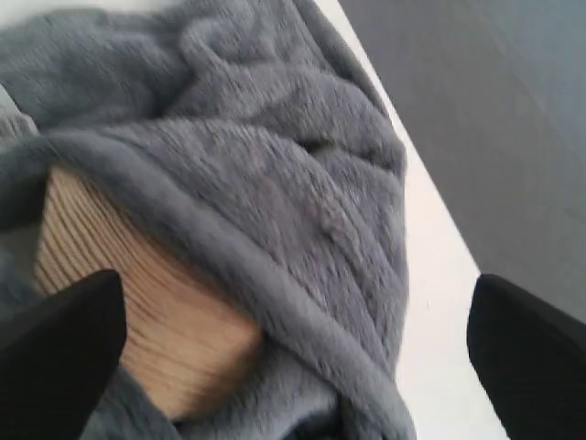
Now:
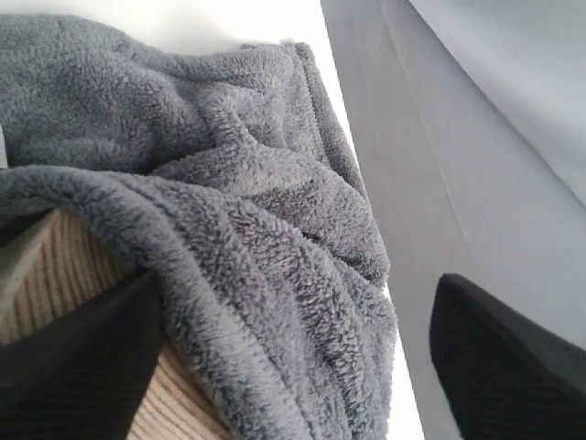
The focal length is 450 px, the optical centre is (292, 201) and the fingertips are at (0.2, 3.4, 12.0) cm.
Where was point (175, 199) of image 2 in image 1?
[145, 134]
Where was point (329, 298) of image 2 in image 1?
[309, 183]
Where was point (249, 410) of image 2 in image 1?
[236, 279]
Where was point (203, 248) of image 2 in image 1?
[173, 166]
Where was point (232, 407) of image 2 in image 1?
[219, 278]
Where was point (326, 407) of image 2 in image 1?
[326, 270]
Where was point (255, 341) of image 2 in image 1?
[236, 229]
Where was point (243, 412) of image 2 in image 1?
[231, 281]
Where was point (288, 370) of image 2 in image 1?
[274, 247]
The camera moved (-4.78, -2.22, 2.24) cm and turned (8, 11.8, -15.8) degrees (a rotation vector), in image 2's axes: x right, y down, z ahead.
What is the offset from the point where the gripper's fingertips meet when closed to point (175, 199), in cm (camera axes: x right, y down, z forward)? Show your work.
Same point in image 1: (145, 134)
Lens distortion: small
With the camera's turn undone = (145, 134) rotated by (-8, -11.8, 15.8) degrees = (56, 140)
Shift in x = 56 - 175 = -119 px
Pixels from centre = 56 - 292 = -236 px
Depth = (focal length * move right - pixels from centre * move ahead) / shift = (450 * (-4.78) - (-236) * 2.24) / (-119) = (-2151 - (-528.64)) / (-119) = -1622.36 / (-119) = 13.6 cm
Right of the camera = (x - centre x) * depth / focal length = (175 - 292) * 13.6 / 450 = -3.5 cm
Down from the camera = (y - centre y) * depth / focal length = (199 - 201) * 13.6 / 450 = -0.1 cm
Offset = (right, down, depth) - fingertips = (-3.5, -0.1, 13.6) - (0.2, 3.4, 12.0) = (-3.7, -3.5, 1.6) cm
Would closing now pinch that exact spot? no
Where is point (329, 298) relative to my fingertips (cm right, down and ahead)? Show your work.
Same point in image 1: (309, 183)
Lens distortion: small
With the camera's turn undone = (309, 183) rotated by (-8, -11.8, 15.8) degrees = (212, 238)
Shift in x = 212 - 329 = -117 px
Pixels from centre = 212 - 292 = -80 px
Depth = (focal length * move right - pixels from centre * move ahead) / shift = (450 * (-4.78) - (-80) * 2.24) / (-117) = (-2151 - (-179.2)) / (-117) = -1971.8 / (-117) = 16.9 cm
Right of the camera = (x - centre x) * depth / focal length = (329 - 292) * 16.9 / 450 = 1.4 cm
Down from the camera = (y - centre y) * depth / focal length = (298 - 201) * 16.9 / 450 = 3.6 cm
Offset = (right, down, depth) - fingertips = (1.4, 3.6, 16.9) - (0.2, 3.4, 12.0) = (1.2, 0.2, 4.9) cm
Would closing now pinch that exact spot? no
